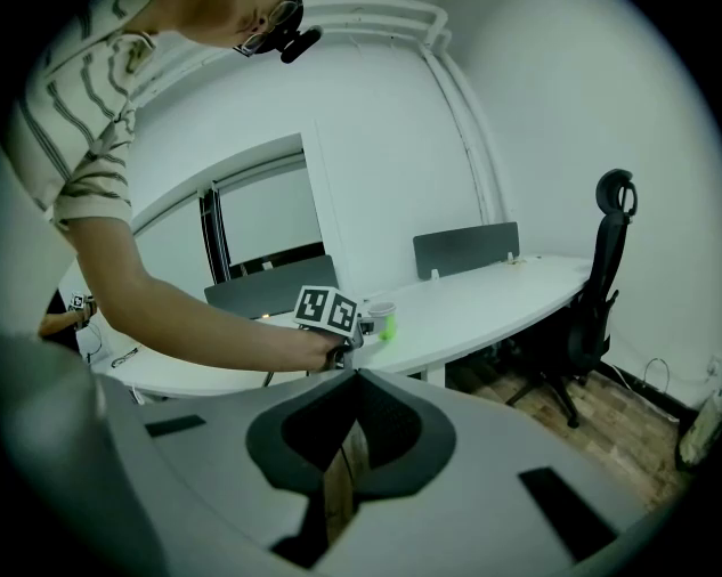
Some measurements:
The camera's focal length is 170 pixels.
Hey, which is nearer the camera, the spot at pixel [260, 225] or the spot at pixel [444, 250]?
Answer: the spot at pixel [444, 250]
Does the spot at pixel [380, 313] appear closer to the camera than the spot at pixel [491, 172] in this picture?
Answer: yes
Need depth of the spot at pixel [343, 256] from the camera. I need it in centimeters.
Answer: 94.0 centimeters
What depth does the camera see the spot at pixel [212, 203] at? I need it in centimeters.
Answer: 93.6 centimeters
Let me know the depth of the spot at pixel [288, 299]. I need it in centimeters.
Answer: 86.3 centimeters
need distance the spot at pixel [444, 250] to the spot at pixel [288, 299]
I need it in centimeters.
Answer: 87.2 centimeters
